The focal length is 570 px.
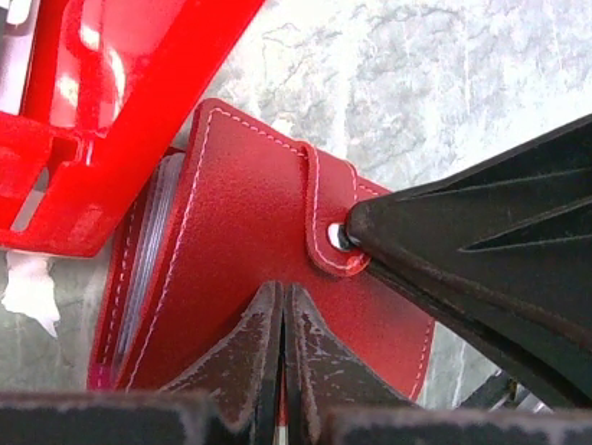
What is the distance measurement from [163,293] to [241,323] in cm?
2.7

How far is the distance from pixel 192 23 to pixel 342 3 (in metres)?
0.13

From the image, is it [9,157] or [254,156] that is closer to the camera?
[9,157]

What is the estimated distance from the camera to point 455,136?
240 millimetres

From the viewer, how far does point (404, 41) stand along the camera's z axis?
0.22 metres

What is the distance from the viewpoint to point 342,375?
0.09 m

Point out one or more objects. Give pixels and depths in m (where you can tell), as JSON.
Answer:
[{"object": "dark-red card holder", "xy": [241, 246], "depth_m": 0.144}, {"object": "red bin", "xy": [140, 38]}]

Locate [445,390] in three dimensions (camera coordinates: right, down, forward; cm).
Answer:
(6.3, 7.1, 23.6)

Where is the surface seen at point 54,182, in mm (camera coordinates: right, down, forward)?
(-39, -7, 91)

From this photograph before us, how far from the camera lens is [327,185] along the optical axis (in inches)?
6.26

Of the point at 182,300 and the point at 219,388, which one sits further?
the point at 182,300

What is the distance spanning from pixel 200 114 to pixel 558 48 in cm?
24.2

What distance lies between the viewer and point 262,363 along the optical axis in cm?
9.1

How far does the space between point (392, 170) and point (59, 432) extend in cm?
19.0

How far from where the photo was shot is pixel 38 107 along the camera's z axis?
0.12m

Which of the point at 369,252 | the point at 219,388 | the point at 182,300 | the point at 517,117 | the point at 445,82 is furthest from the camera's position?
the point at 517,117

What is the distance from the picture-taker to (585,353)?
103mm

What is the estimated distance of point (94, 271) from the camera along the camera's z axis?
13.9cm
